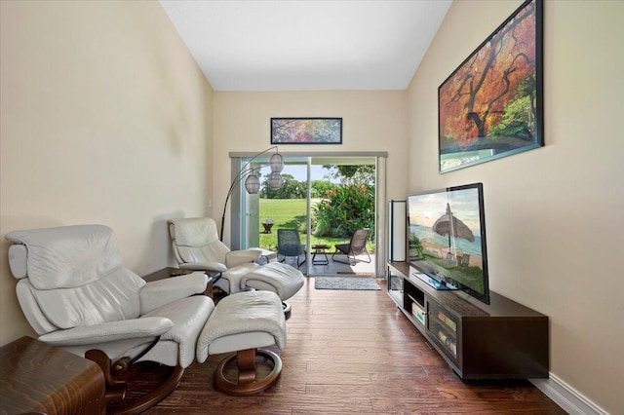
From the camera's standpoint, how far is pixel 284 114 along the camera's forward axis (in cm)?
403

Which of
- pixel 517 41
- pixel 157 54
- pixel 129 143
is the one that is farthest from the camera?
pixel 157 54

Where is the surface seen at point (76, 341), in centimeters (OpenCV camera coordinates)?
(-105, 60, 113)

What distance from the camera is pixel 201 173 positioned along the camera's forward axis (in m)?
3.63

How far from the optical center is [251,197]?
4164 mm

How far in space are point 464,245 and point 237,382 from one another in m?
1.75

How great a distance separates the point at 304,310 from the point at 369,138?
2723 millimetres

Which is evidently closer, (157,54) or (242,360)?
(242,360)

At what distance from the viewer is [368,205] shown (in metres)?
4.64

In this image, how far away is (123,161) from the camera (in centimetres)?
204

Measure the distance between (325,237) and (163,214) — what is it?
2661 mm

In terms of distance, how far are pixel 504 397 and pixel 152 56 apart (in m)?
3.79

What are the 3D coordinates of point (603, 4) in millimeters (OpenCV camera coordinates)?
(1393, -973, 1212)

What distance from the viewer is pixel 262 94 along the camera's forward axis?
405 centimetres

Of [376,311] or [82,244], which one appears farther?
[376,311]

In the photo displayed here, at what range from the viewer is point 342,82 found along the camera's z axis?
3803 millimetres

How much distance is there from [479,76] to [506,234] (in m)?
1.31

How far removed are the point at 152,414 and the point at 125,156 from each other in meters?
1.80

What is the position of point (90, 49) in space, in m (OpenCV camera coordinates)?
(-1.49, -1.06, 1.70)

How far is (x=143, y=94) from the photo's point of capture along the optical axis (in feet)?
7.49

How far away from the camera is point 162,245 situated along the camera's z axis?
2.65m

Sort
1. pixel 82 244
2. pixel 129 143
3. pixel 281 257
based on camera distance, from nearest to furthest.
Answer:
pixel 82 244, pixel 129 143, pixel 281 257

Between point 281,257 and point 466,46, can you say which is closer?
point 466,46
